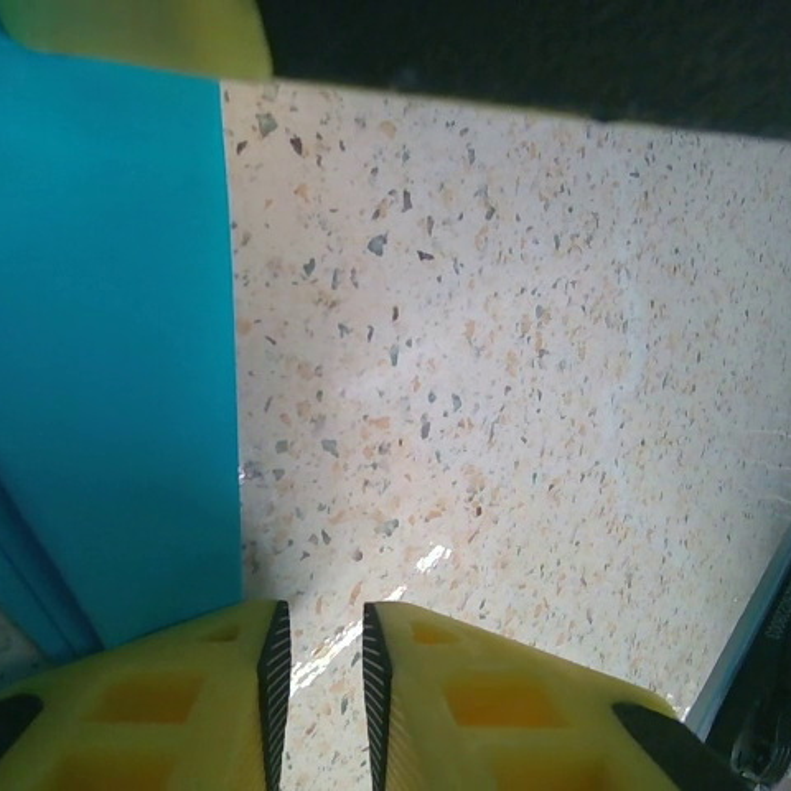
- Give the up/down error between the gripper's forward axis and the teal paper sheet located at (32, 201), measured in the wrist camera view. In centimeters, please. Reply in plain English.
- Moving 6.1 cm up aligns it.
